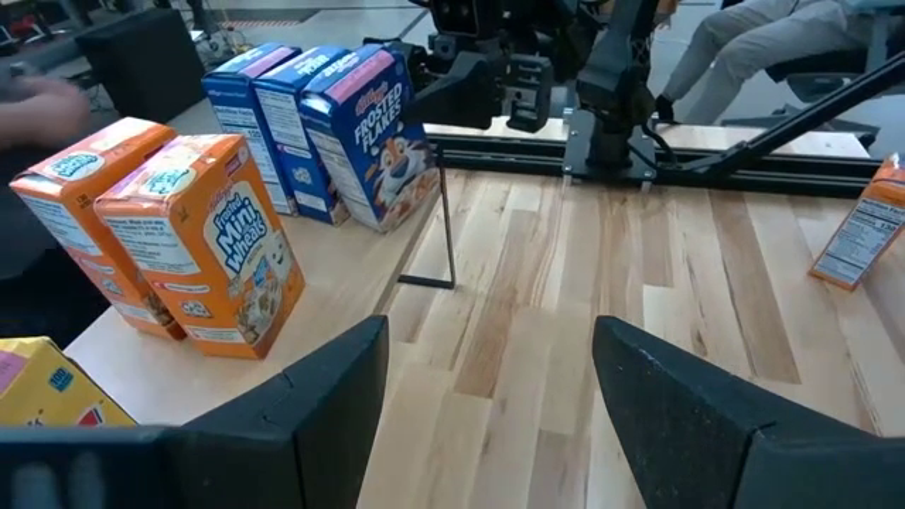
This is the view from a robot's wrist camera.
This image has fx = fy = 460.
Let me know if the yellow box at pixel (51, 396) or the blue box at pixel (375, 153) is nearer to the fingertips.
Answer: yellow box
